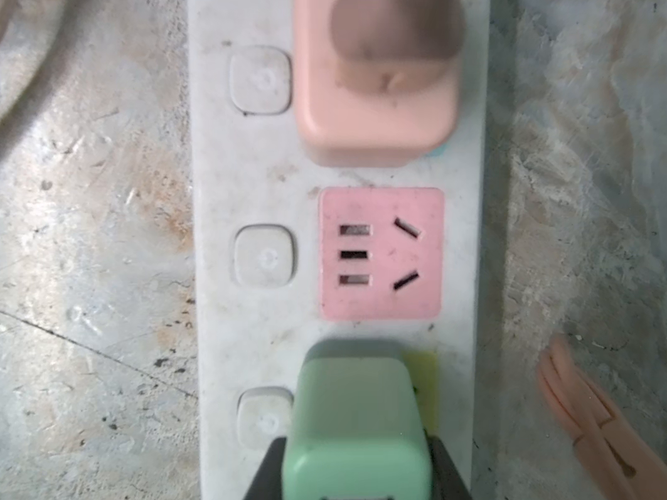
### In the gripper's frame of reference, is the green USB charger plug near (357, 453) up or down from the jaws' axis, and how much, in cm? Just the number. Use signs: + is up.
2.3

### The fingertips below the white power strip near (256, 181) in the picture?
yes

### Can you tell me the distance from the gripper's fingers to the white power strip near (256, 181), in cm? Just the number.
6.6

